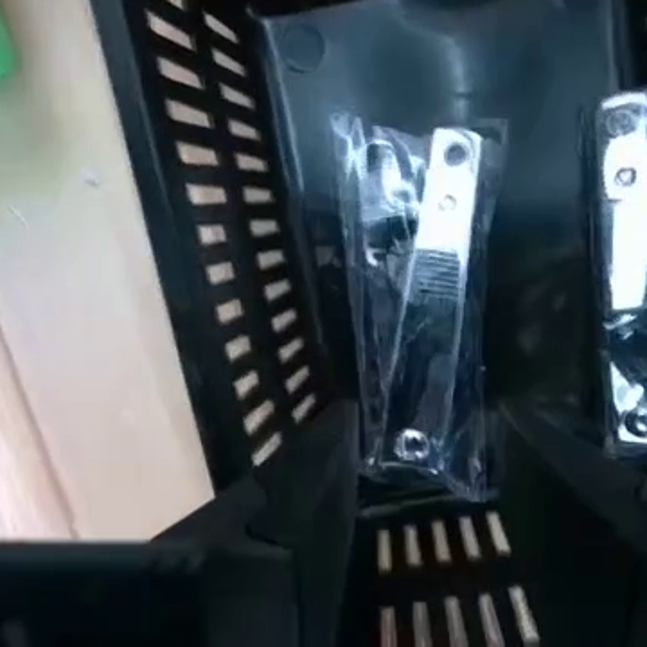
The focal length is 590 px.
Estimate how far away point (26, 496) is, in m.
0.155
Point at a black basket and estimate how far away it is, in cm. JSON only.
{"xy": [405, 568], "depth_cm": 13.3}
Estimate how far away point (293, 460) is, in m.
0.079
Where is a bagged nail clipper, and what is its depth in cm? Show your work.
Pixel: (417, 187)
Edges: (407, 484), (418, 135)
Span in pixels = √((418 − 407)² + (484 − 135)²) = 349 px
Real span ≈ 8.4 cm
Depth = focal length × real span ÷ span in pixels = 590 × 8.4 ÷ 349 = 14.2 cm
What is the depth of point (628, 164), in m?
0.125
